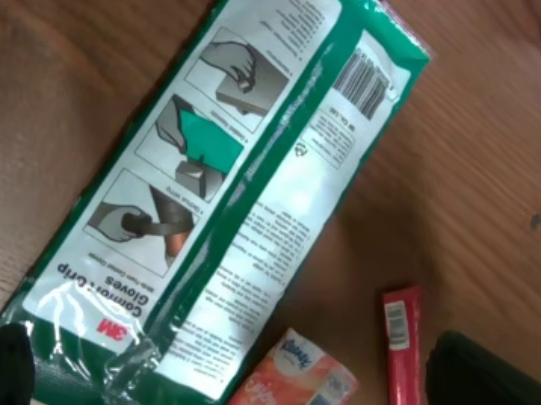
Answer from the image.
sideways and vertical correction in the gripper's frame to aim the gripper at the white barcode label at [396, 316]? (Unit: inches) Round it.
4in right and 6in down

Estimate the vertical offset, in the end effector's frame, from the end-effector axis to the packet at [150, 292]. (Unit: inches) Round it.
4in down

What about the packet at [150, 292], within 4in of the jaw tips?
No

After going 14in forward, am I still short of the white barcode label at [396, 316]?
No

